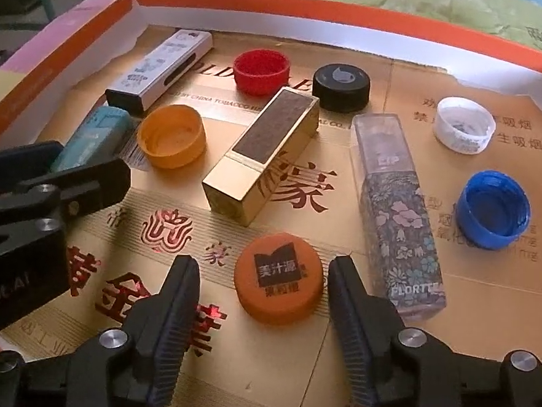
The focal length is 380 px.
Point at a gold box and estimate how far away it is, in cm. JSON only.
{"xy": [241, 182], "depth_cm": 13.4}
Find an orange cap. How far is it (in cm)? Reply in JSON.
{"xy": [278, 277], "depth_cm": 11.8}
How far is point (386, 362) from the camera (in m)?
0.072
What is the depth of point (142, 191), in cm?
15.8
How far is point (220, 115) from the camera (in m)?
0.185
